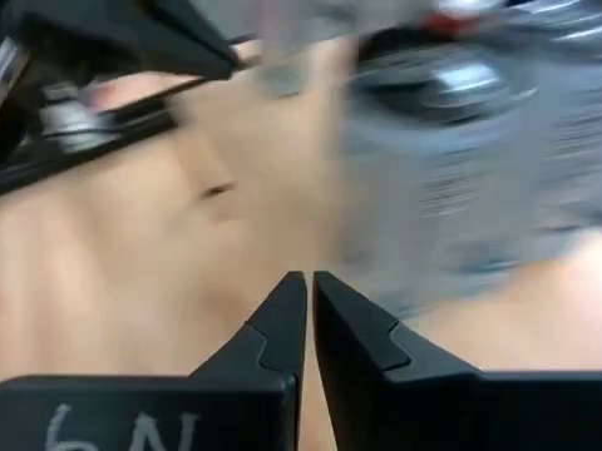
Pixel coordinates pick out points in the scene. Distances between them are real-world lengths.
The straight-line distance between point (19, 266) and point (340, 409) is 500 millimetres.
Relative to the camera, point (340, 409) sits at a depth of 81 millimetres.
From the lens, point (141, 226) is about 481 millimetres away.
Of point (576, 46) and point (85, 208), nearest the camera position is point (576, 46).
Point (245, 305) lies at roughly 412 millimetres from the camera.
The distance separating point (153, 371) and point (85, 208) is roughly 246 millimetres.
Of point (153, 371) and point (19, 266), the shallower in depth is point (153, 371).
